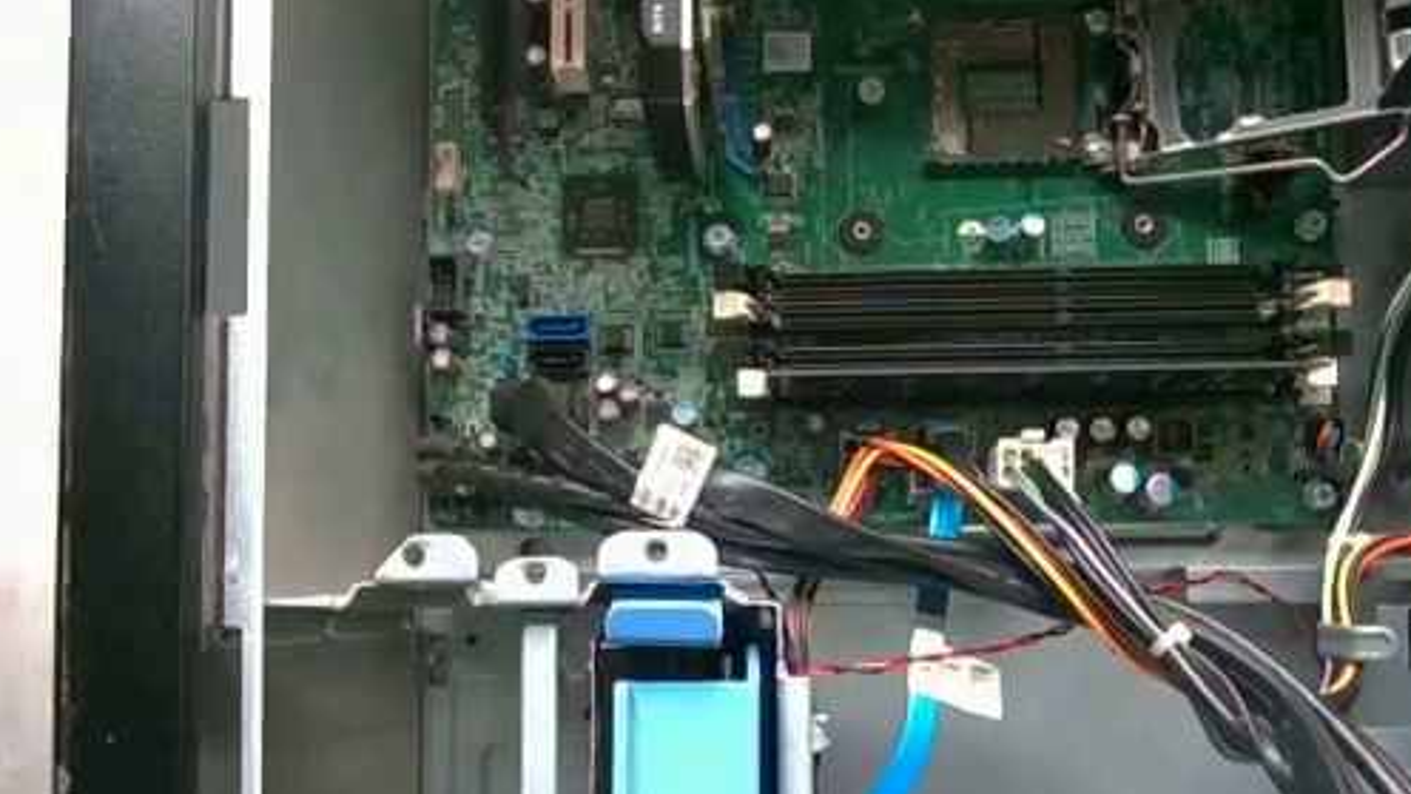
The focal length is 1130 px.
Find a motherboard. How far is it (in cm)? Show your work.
Location: (829, 152)
Edge pixels: (429, 168), (1339, 196)
Size in pixels = √((1339 - 429)² + (196 - 168)²) = 910 px
True size ≈ 24.3 cm
Depth = focal length · true size / size in pixels = 1130 · 24.3 / 910 = 30.2 cm
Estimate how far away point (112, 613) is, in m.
0.153
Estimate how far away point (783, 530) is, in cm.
23.8
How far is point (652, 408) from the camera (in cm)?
30.7
